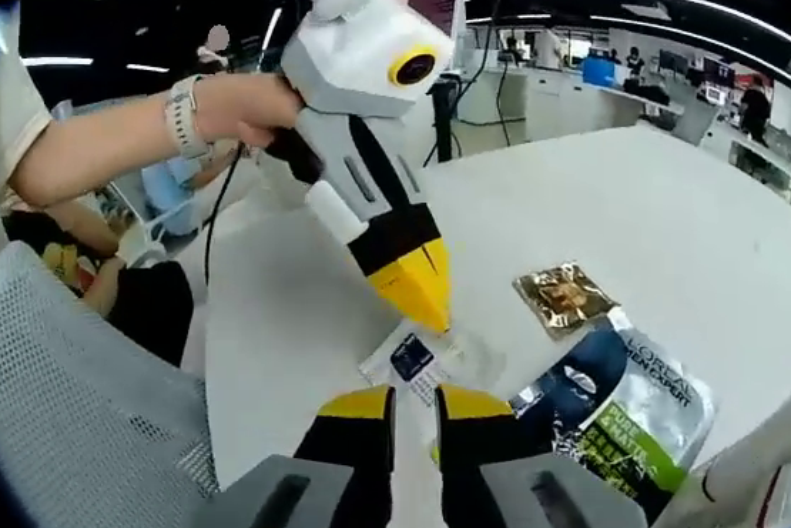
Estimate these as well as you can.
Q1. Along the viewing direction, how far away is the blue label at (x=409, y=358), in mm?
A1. 169 mm

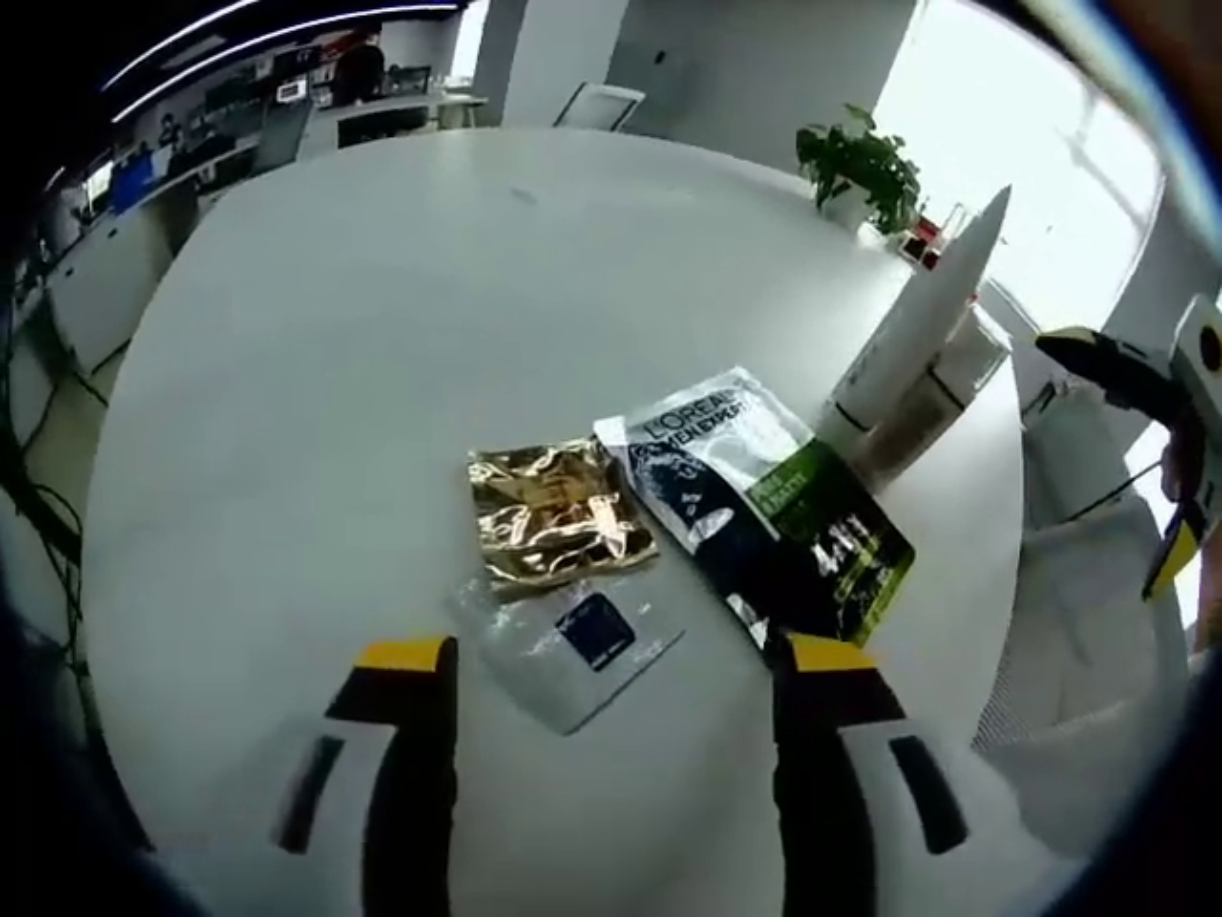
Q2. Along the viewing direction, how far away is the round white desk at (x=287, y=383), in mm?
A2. 159 mm

